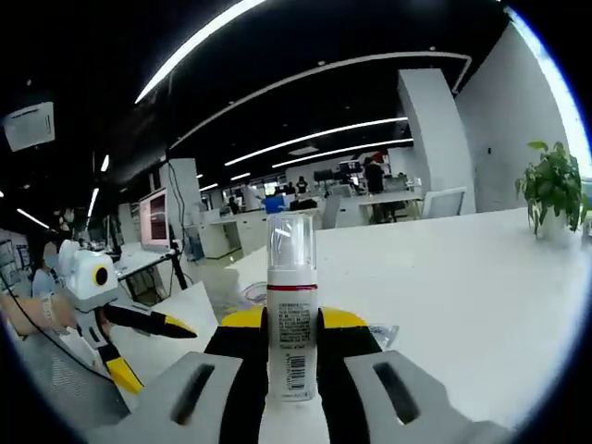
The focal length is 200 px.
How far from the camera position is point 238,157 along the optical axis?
5.083 meters

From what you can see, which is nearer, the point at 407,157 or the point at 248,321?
the point at 248,321

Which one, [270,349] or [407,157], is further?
[407,157]

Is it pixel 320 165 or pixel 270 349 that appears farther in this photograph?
pixel 320 165

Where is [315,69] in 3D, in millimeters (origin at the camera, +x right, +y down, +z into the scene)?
(322, -2164, 2141)

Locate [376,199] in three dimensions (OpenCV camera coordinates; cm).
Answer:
(114.9, -32.0, 250.5)

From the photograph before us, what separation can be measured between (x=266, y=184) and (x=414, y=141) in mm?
3915

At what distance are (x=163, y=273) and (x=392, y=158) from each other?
223.91 inches

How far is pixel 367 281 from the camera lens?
44.9cm

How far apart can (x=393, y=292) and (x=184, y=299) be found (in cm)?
58.4

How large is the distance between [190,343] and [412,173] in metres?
5.854

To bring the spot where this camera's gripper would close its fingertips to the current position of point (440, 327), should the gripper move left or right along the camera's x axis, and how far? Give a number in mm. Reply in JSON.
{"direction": "right", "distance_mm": 229}

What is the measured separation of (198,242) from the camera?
12.193 feet

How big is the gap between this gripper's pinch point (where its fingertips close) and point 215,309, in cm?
11.7

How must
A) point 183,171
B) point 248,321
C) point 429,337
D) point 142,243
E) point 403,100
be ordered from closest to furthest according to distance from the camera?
point 248,321 < point 429,337 < point 142,243 < point 403,100 < point 183,171

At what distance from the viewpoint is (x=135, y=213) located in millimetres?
4219

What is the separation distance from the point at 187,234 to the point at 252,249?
1789 millimetres

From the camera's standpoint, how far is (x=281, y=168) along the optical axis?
515.6 centimetres

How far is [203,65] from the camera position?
5.574 feet

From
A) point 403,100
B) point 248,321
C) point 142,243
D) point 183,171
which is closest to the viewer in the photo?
point 248,321

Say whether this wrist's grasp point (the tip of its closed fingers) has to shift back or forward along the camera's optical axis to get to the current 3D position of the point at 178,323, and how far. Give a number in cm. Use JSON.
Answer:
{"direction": "forward", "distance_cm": 8.4}

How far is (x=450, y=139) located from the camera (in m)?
1.793

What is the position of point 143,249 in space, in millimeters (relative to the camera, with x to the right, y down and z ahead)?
(-712, 127, 731)

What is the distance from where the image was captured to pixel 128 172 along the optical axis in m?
0.566

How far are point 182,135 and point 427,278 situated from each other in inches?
170.31

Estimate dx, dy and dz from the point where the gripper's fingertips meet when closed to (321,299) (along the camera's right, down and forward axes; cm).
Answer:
(5.4, 12.1, 29.6)

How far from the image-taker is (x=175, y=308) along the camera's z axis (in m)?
0.453
